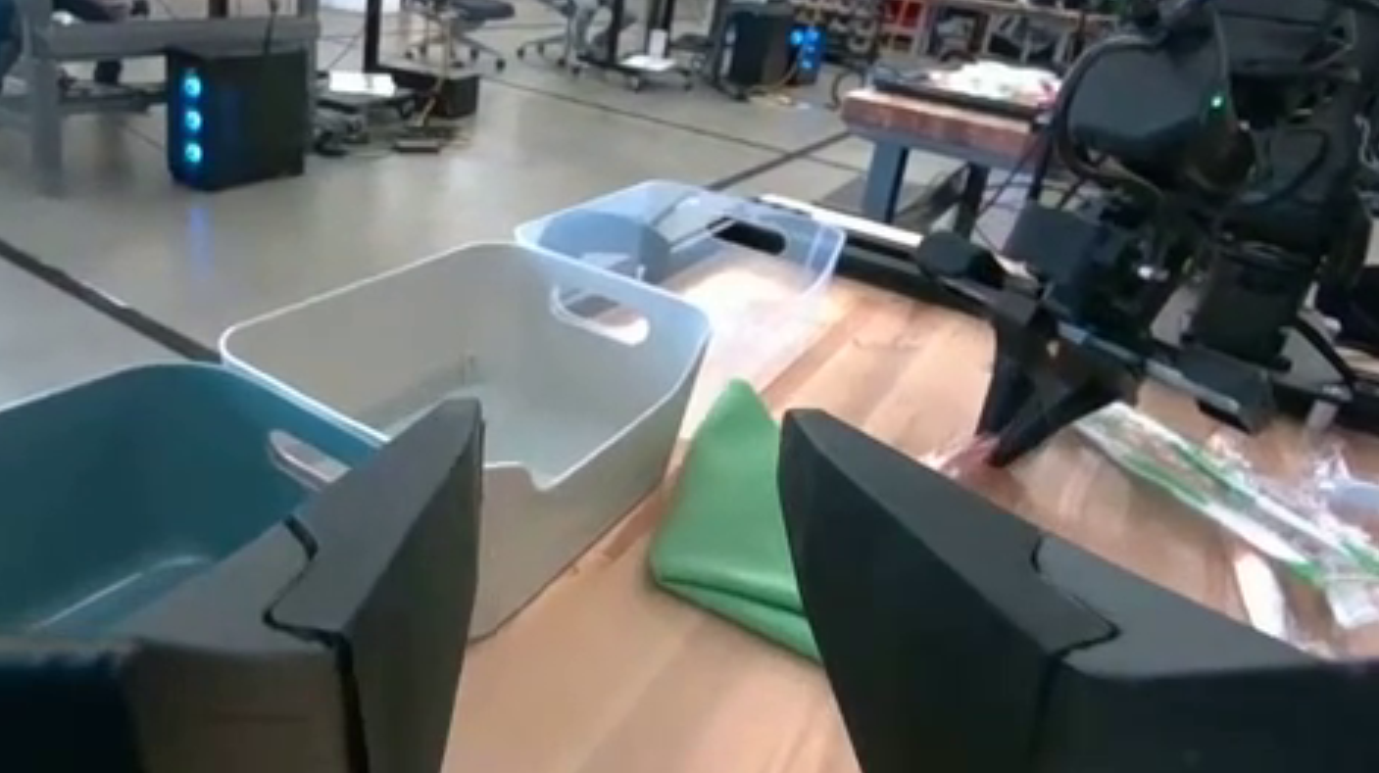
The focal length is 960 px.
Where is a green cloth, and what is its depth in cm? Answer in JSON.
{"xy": [715, 556], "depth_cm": 38.6}
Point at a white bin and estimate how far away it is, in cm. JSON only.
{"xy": [448, 330], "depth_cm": 49.4}
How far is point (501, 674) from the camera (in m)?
0.33
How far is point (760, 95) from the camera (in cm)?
617.5
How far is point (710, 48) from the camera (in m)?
6.12
